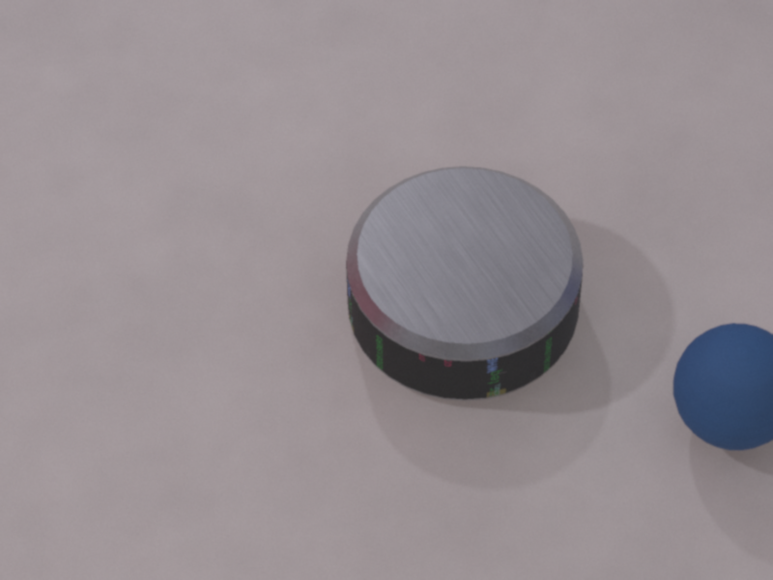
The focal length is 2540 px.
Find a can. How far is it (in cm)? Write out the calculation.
Position in the image: (464, 282)
Edge pixels: (346, 275), (580, 291)
Size in pixels = √((580 - 346)² + (291 - 275)²) = 235 px
Real size ≈ 8.4 cm
Distance = focal length · real size / size in pixels = 2540 · 8.4 / 235 = 90.8 cm
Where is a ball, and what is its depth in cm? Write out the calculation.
Position in the image: (728, 387)
Edge pixels: (722, 325), (722, 449)
Size in pixels = 449 - 325 = 124 px
Real size ≈ 4.3 cm
Distance = focal length · real size / size in pixels = 2540 · 4.3 / 124 = 88.1 cm
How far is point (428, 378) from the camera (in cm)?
90.3
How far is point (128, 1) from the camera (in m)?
1.025
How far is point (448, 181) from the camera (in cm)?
92.8
